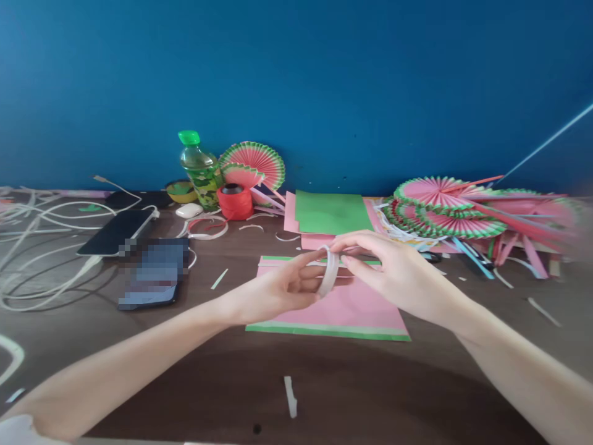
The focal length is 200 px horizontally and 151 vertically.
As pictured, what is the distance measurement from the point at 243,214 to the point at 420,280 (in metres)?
0.34

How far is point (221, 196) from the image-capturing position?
377 millimetres

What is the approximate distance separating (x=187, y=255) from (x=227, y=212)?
13.3cm

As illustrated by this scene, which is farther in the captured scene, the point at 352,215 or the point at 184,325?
the point at 352,215

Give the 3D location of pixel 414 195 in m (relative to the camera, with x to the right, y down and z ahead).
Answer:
(0.232, -0.072, 0.413)

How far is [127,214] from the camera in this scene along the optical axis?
1.269 ft

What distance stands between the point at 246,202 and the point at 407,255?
31.3 centimetres

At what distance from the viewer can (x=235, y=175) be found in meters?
0.39

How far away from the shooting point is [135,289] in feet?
0.90

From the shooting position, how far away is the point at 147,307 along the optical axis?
10.34 inches

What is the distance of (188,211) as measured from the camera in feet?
1.38

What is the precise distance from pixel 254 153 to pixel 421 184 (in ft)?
1.17

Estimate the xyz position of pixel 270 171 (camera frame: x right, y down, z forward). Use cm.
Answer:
(-5.5, -14.2, 40.7)

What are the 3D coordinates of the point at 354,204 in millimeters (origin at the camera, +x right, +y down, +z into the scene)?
(135, -59, 481)

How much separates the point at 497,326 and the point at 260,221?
14.45 inches

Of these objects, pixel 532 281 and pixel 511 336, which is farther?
pixel 532 281

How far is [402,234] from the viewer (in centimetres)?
41.4

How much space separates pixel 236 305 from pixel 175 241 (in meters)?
0.26

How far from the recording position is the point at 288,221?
0.39 meters

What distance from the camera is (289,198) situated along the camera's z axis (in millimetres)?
437
